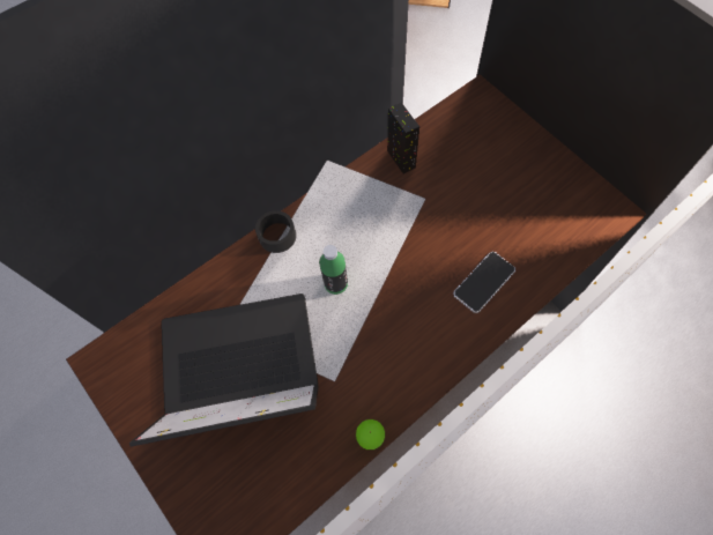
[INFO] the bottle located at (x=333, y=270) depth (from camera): 4.0ft
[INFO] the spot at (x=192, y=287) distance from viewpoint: 4.5ft
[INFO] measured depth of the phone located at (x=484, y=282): 4.4ft
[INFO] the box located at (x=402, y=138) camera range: 4.5ft
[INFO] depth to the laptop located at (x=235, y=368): 4.2ft
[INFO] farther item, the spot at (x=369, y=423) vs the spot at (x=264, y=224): The spot at (x=264, y=224)
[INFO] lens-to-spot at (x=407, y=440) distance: 6.3ft
